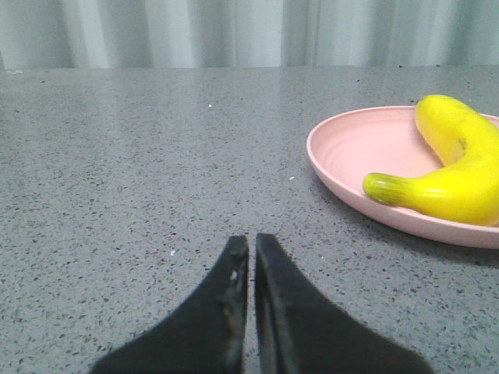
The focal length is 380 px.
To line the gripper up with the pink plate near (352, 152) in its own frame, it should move 9 centimeters right and 3 centimeters down.
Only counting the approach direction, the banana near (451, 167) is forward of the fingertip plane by 11 centimeters.
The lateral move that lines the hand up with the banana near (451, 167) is 12 centimeters right.
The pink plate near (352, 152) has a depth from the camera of 33 centimeters.
